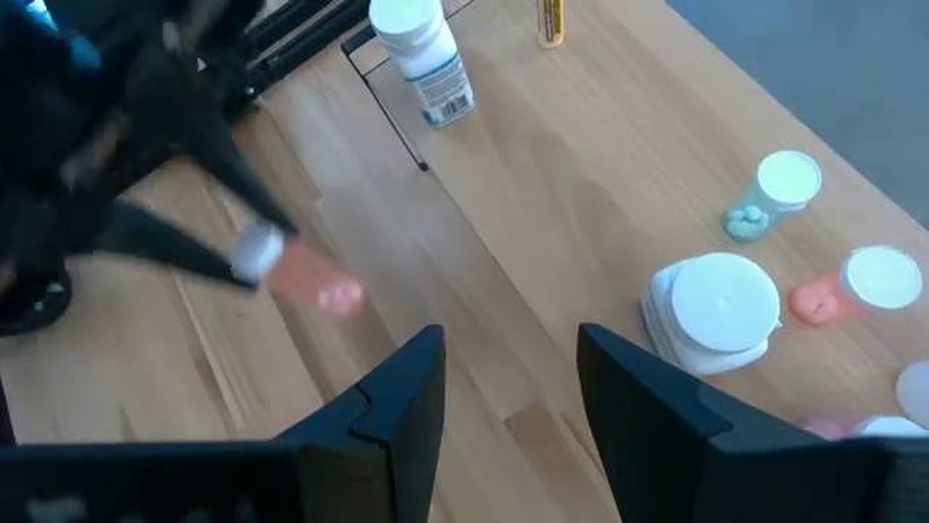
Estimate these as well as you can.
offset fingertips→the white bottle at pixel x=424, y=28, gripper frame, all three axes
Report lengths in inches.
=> left 1.5, then up 3.4, then forward 7.2
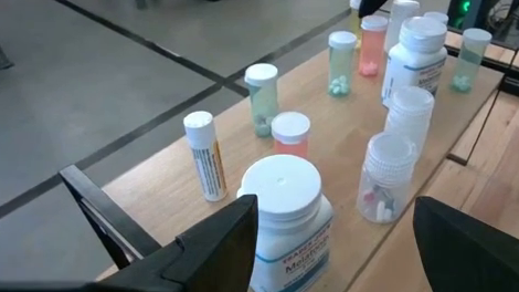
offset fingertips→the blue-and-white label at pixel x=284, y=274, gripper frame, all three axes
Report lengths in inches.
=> left 1.0, then down 2.8, then forward 2.3
